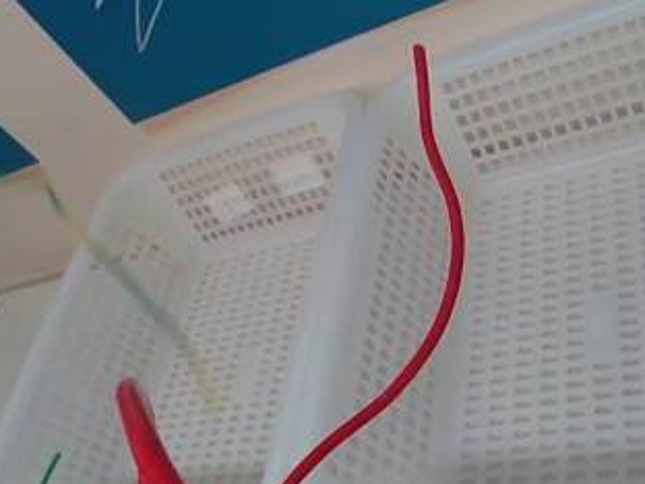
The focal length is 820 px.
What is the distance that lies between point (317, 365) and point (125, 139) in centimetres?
36.8

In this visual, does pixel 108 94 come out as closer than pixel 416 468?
No

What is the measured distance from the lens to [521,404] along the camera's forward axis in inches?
18.75

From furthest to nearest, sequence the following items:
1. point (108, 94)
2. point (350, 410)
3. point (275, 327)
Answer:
point (108, 94) > point (275, 327) > point (350, 410)

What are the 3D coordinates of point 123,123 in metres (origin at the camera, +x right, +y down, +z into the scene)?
(-0.175, -0.104, 0.712)

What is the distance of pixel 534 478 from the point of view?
44.3 cm

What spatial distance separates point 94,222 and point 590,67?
0.411m

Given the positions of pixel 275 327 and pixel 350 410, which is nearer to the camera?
pixel 350 410

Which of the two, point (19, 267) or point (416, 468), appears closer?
point (416, 468)

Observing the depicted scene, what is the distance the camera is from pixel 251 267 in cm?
69.8

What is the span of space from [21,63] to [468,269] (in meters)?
0.407

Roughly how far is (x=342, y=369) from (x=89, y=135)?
39.9cm

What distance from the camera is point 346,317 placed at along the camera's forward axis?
1.528 ft

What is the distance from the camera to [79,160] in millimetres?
762

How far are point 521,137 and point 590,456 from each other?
235mm

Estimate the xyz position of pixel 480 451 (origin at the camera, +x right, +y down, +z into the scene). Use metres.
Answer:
(0.092, 0.122, 0.470)

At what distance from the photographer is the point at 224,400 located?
2.015 feet

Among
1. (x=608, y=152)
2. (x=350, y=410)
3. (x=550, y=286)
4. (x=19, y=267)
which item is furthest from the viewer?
(x=19, y=267)

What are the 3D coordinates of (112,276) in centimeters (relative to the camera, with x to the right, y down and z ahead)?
(-17.5, 2.9, 67.7)

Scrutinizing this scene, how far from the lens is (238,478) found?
55.8cm

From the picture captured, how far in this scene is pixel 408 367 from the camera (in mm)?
480

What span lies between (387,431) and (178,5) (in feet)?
1.151

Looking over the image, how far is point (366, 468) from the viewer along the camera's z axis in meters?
0.431
